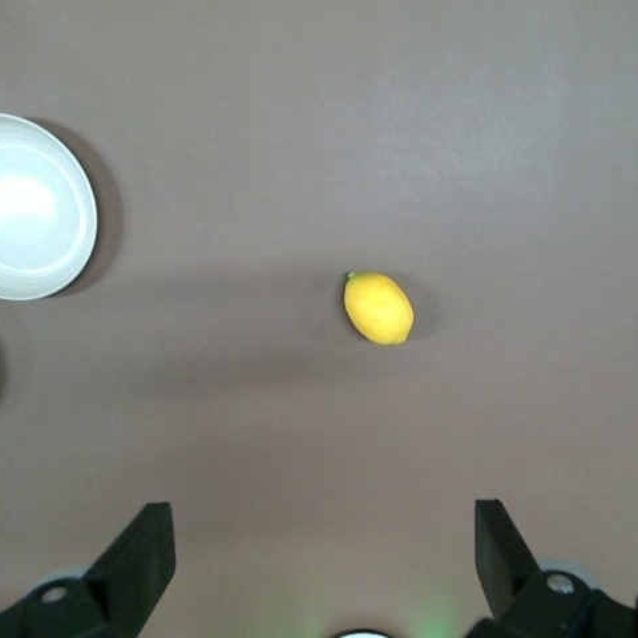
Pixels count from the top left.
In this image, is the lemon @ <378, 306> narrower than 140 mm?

Yes.

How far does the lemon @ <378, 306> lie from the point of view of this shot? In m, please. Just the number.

0.526

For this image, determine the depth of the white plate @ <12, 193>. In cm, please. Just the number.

56.7

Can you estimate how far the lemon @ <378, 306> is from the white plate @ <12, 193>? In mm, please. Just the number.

426

